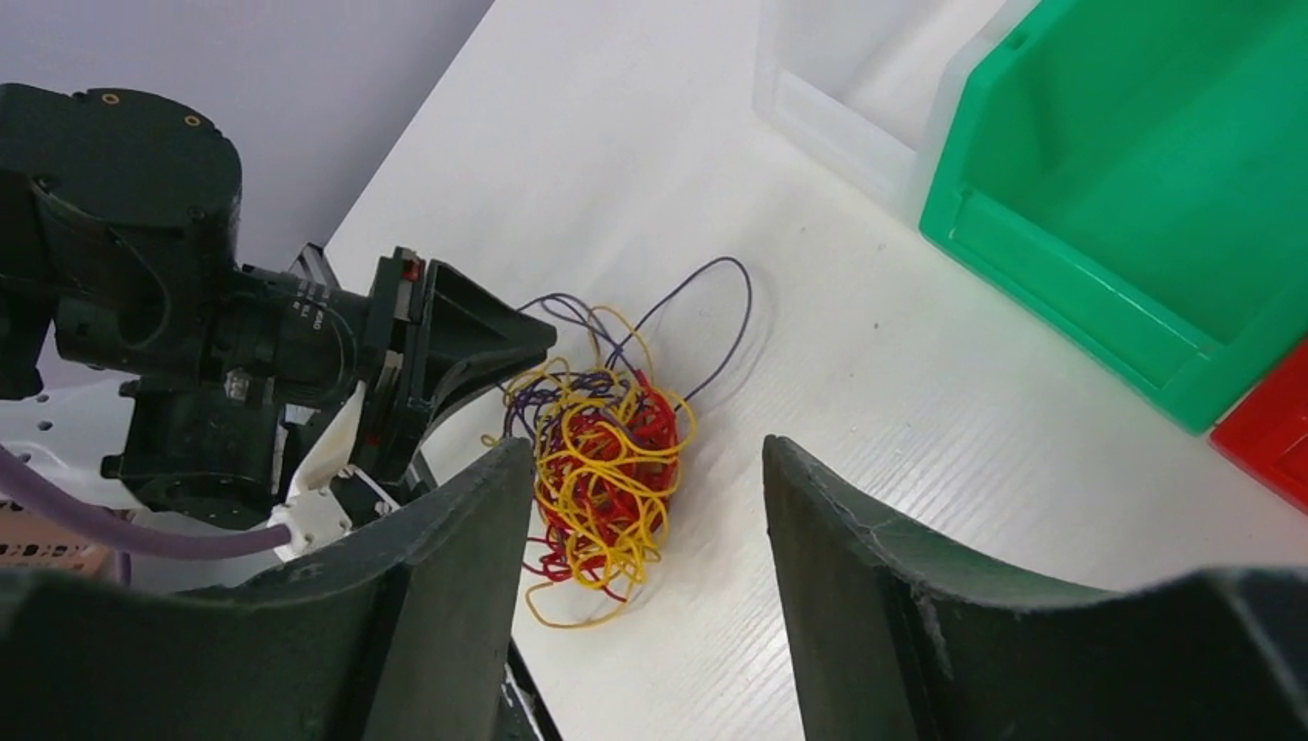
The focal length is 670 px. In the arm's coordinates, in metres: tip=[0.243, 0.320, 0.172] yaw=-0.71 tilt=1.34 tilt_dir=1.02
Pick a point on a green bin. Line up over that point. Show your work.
Green bin: pixel (1119, 199)
Where the gripper would land: (870, 542)
Gap right in the picture ~ 0.114 m
Gap up in the picture ~ 0.119 m
Picture right, in the arm's axes = (cos(yaw), sin(yaw)) = (cos(-0.71), sin(-0.71)) = (0.758, -0.652)
Picture up, in the arm's axes = (-sin(yaw), cos(yaw)) = (0.652, 0.758)
Move = gap right * picture right + gap up * picture up = 0.114 * (0.758, -0.652) + 0.119 * (0.652, 0.758) = (0.164, 0.016) m
Target = tip + move = (0.243, 0.320) + (0.164, 0.016) = (0.407, 0.336) m
Length of the move = sqrt(0.164**2 + 0.016**2) = 0.165 m
Lined up before the move (within 0.02 m)? 0.165 >= 0.02, so no
